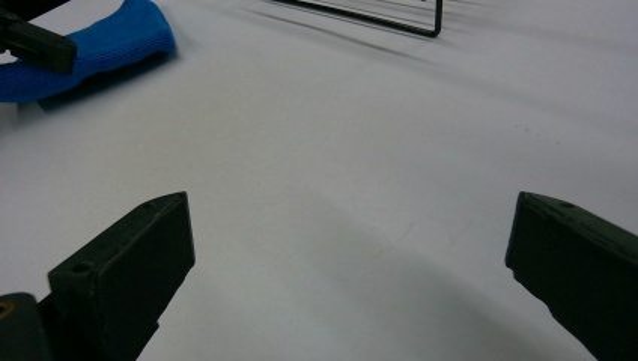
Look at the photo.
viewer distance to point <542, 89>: 17.9 cm
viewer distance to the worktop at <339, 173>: 17.6 cm
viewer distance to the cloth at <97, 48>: 29.1 cm
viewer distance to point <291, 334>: 13.2 cm
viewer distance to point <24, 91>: 27.1 cm
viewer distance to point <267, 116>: 21.9 cm
